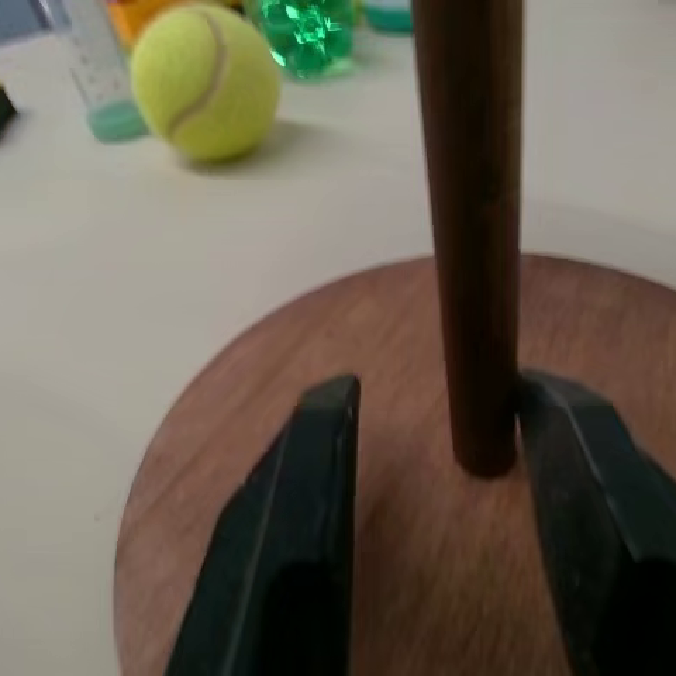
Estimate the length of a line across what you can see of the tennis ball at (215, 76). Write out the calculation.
Actual size: about 6.0 cm
Endpoints: (143, 113), (267, 51)
Size in pixels = sqrt((267 - 143)^2 + (113 - 51)^2) = 139 px
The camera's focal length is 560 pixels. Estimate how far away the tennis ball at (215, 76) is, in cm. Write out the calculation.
Depth = focal length * actual size / size in pixels = 560 * 6.0 / 139 = 24.2 cm
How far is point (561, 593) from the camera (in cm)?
7.9
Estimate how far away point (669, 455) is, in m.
0.106
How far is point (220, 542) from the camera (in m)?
0.065
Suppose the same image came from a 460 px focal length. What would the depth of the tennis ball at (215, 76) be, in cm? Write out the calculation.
Depth = focal length * actual size / size in pixels = 460 * 6.0 / 139 = 19.9 cm
